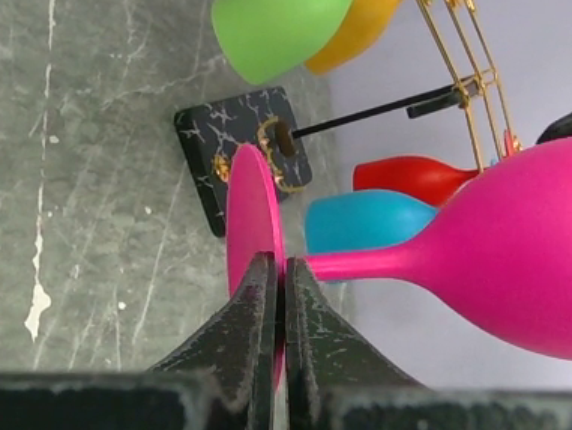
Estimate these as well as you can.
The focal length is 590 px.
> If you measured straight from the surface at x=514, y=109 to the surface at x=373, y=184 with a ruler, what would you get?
About 41.3 cm.
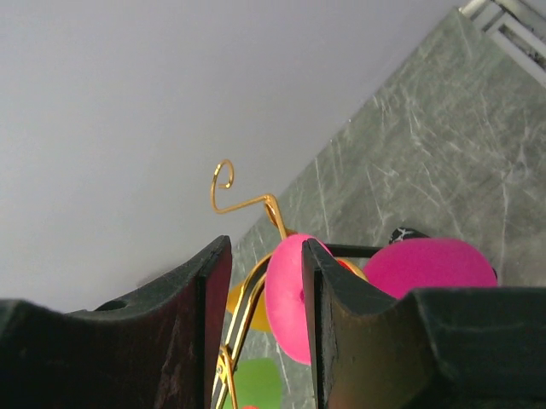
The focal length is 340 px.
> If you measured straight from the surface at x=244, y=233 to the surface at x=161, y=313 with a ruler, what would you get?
About 78.0 cm.
